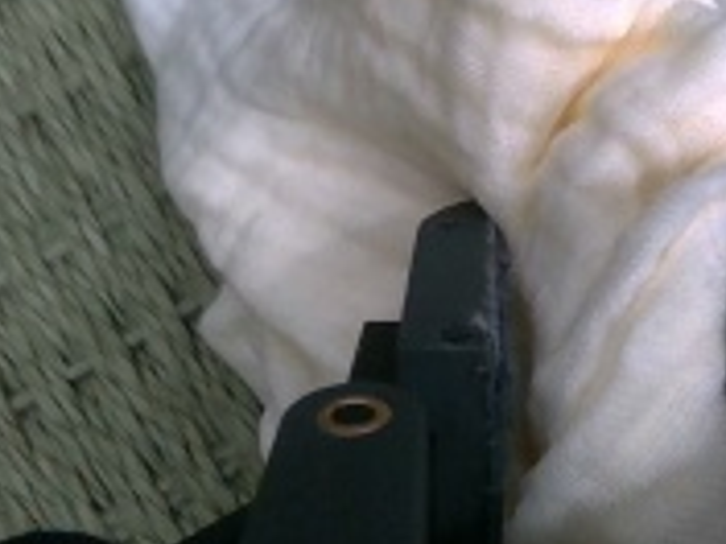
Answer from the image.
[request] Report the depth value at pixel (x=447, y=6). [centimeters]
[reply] 10.2 centimeters
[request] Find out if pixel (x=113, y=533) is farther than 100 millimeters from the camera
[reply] yes
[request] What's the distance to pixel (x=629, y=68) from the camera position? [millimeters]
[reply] 92 millimeters
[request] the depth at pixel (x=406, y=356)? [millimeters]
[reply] 78 millimeters
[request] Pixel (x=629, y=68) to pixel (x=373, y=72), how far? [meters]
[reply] 0.034 meters
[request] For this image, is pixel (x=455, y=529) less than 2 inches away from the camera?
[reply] no
